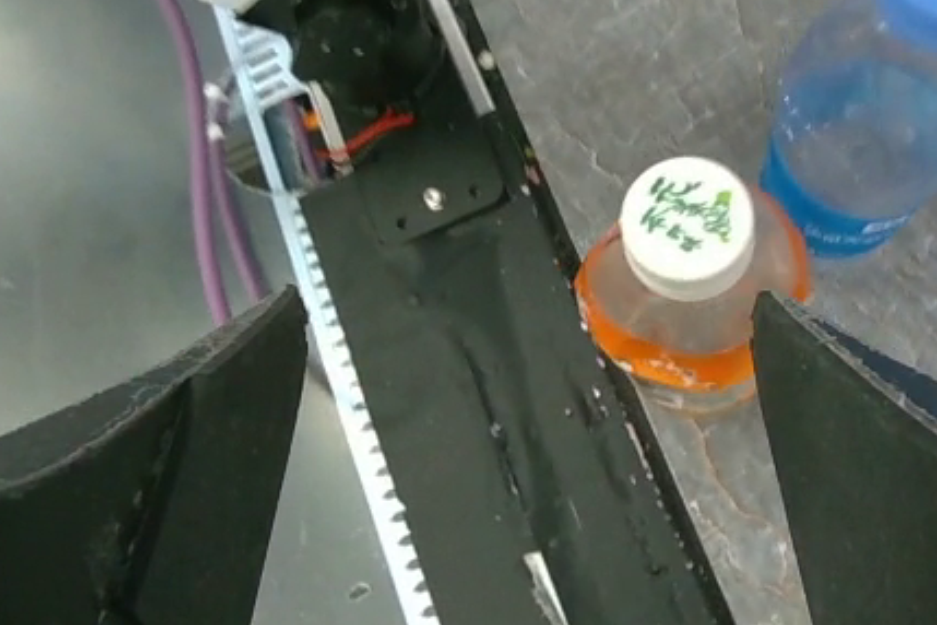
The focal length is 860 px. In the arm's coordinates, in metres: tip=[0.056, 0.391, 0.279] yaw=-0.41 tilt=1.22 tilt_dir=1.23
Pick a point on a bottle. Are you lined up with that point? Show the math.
Bottle: pixel (890, 73)
Going straight down, the gripper lands at: (633, 433)
Offset right in the picture ≈ 0.084 m
Offset up in the picture ≈ 0.077 m
Picture right, in the arm's axes = (cos(yaw), sin(yaw)) = (cos(-0.41), sin(-0.41)) = (0.917, -0.399)
Picture up, in the arm's axes = (-sin(yaw), cos(yaw)) = (0.399, 0.917)
Move = offset right × picture right + offset up × picture up = 0.084 × (0.917, -0.399) + 0.077 × (0.399, 0.917) = (0.108, 0.037) m
Target = tip + move = (0.056, 0.391) + (0.108, 0.037) = (0.164, 0.428) m
Distance to move = √(0.108² + 0.037²) = 0.114 m
Lined up (within 0.02 m)? 0.114 ≥ 0.02, so no
